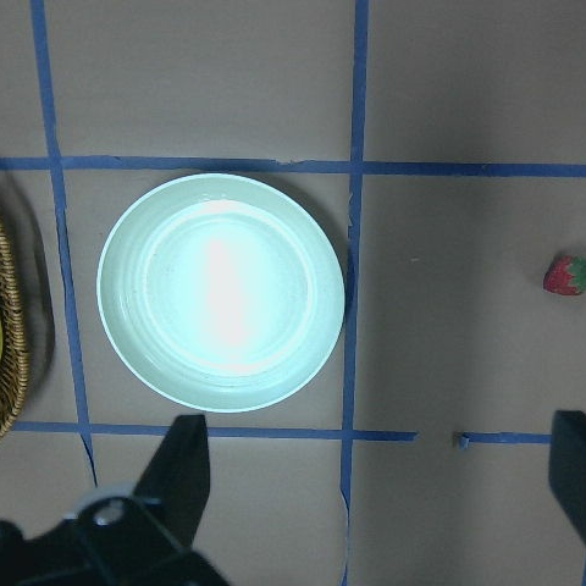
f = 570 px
fingertips to the strawberry seen at (569, 275), forward component along the gripper's pointing direction only? Answer: 0.289 m
Tell me the gap between the fingertips and the pale mint plate seen at (220, 281). Answer: 0.330 m
Lateral shift needed to align the end effector with the strawberry seen at (569, 275)? Answer: right by 0.161 m
